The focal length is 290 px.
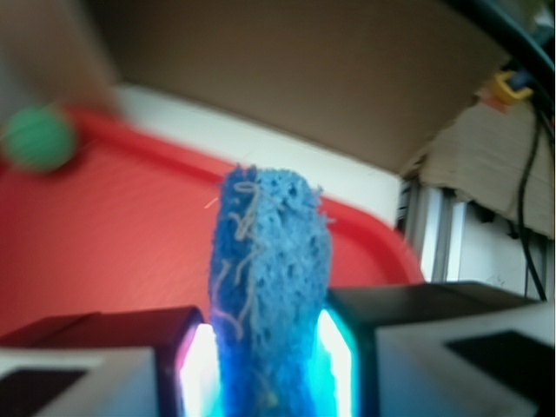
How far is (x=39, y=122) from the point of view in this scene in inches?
6.64

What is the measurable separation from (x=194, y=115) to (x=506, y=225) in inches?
10.53

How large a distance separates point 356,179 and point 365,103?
5.9 centimetres

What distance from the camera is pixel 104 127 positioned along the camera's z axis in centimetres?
19.0

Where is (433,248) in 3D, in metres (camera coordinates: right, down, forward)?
(0.109, 0.023, 0.180)

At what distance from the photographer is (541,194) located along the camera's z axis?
20.8cm

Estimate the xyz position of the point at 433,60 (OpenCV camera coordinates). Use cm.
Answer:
(8.3, -7.4, 13.2)

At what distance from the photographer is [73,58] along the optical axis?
0.518ft

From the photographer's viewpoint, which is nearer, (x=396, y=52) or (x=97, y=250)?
(x=396, y=52)

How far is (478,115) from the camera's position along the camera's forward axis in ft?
0.73

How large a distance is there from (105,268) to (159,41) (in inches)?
5.80

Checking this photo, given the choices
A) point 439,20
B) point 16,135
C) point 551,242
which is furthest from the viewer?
point 551,242

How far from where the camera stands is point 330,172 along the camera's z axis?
0.21m

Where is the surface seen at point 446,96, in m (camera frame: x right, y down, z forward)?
(0.097, -0.062, 0.147)

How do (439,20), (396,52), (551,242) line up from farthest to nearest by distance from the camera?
(551,242) > (396,52) > (439,20)

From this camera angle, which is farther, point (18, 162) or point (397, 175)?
point (397, 175)

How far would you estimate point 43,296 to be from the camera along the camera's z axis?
0.16 metres

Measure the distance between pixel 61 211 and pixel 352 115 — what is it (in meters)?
0.20

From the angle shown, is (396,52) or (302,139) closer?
(396,52)

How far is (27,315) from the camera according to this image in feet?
0.52

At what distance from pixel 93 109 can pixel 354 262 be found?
208 mm

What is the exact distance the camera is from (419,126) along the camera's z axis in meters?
0.17

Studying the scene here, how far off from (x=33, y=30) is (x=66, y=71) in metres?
0.03
